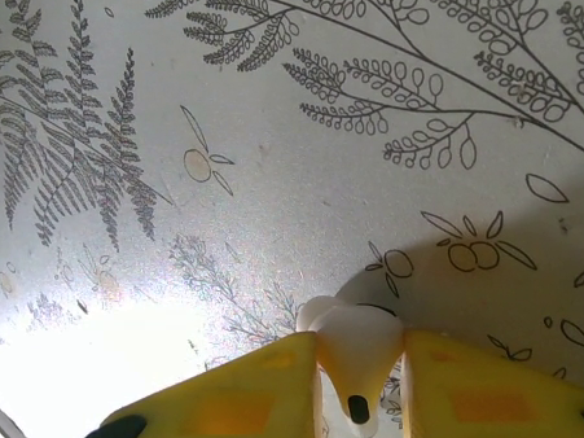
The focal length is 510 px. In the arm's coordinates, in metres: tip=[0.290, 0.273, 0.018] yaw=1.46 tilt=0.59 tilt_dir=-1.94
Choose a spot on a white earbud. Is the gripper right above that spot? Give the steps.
White earbud: pixel (354, 353)
Going straight down, the gripper lands at: (362, 356)
Offset right in the picture ≈ 0.001 m
Offset up in the picture ≈ 0.004 m
Picture right, in the arm's axes = (cos(yaw), sin(yaw)) = (cos(1.46), sin(1.46)) = (0.111, 0.994)
Picture up, in the arm's axes = (-sin(yaw), cos(yaw)) = (-0.994, 0.111)
Move = offset right * picture right + offset up * picture up = 0.001 * (0.111, 0.994) + 0.004 * (-0.994, 0.111) = (-0.004, 0.001) m
New position = tip + move = (0.290, 0.273) + (-0.004, 0.001) = (0.286, 0.274) m
Length of the move = sqrt((-0.004)^2 + 0.001^2) = 0.004 m
Lined up (within 0.02 m)? 0.004 < 0.02, so yes
